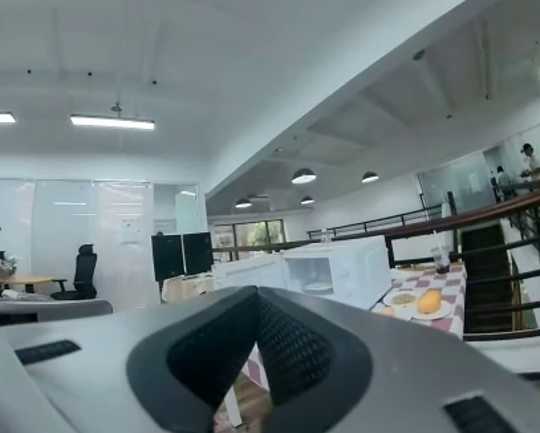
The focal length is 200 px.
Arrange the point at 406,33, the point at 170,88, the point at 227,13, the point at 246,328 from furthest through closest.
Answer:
the point at 170,88 > the point at 227,13 > the point at 406,33 > the point at 246,328

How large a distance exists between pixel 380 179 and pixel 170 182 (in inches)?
201.94

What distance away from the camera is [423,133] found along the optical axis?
3935 mm

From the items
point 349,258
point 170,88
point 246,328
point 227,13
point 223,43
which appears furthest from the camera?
point 170,88

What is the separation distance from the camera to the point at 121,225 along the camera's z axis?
3.092 meters

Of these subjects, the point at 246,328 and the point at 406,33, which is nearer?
the point at 246,328

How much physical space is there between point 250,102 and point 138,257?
3.225m

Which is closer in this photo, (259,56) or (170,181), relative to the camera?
(259,56)

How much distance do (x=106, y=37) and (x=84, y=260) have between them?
3.183m

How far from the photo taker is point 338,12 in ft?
3.941

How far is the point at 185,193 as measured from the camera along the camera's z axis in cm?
392.0

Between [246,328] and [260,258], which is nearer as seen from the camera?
[246,328]

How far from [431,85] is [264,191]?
471.4 centimetres

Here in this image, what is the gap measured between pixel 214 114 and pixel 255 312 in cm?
405.5

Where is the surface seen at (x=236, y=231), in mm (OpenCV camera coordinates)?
(-923, 438, 5577)

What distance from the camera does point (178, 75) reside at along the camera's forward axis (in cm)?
240.8

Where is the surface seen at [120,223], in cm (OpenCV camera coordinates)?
(-268.1, 20.6, 308.1)

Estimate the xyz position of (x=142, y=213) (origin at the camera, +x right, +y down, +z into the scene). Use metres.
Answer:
(-2.378, -0.007, 3.352)

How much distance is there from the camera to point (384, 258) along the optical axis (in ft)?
2.734

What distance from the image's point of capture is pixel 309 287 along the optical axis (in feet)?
3.251

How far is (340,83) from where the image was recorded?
1.367 metres

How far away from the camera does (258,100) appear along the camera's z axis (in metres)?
2.339

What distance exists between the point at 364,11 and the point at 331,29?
360 mm
